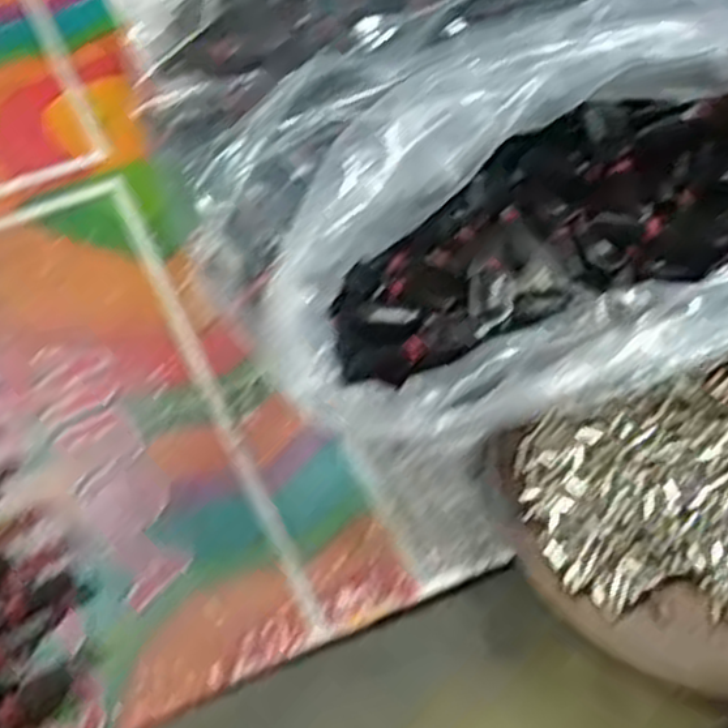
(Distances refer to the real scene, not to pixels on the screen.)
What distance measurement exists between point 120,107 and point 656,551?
243 mm

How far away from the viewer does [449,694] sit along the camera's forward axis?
28.9 cm

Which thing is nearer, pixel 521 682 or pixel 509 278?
pixel 521 682

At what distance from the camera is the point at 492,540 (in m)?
0.308

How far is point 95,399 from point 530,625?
0.147 m

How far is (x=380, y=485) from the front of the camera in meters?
0.313

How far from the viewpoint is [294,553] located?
0.304 metres

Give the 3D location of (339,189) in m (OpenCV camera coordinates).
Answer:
(-0.007, -0.049, 0.284)

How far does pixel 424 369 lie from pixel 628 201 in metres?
0.102

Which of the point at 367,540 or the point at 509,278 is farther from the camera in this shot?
the point at 509,278

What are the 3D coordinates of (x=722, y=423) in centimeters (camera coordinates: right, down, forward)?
(10.6, 1.6, 31.9)

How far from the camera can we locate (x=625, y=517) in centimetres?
30.0

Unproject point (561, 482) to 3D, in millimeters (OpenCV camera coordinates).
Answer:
(56, 33, 305)

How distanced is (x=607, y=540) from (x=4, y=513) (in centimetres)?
17.5

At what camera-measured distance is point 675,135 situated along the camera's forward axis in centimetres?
35.2

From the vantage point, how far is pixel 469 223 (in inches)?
13.91

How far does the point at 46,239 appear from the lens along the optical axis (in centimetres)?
35.3

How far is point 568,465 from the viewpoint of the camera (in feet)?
1.001

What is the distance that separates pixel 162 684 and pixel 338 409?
89 mm

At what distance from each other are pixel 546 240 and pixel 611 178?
30 millimetres
